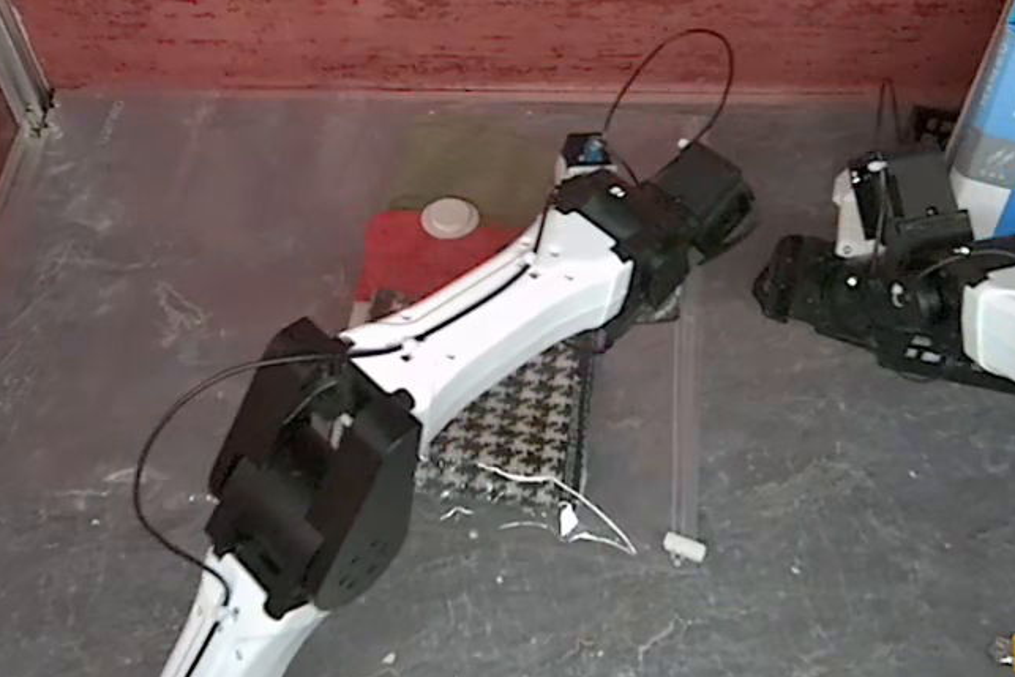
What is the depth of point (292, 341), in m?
0.58
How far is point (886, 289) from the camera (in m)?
0.73
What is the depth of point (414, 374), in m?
0.57
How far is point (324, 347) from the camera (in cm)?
57.4
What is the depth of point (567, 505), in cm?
90.3
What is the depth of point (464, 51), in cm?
122.0
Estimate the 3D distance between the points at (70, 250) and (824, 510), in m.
0.73
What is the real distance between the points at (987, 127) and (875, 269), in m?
0.18
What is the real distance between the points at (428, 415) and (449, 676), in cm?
37.4
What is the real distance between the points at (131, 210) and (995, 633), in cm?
86.8
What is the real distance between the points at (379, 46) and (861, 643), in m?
0.74
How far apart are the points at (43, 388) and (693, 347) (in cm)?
57.2
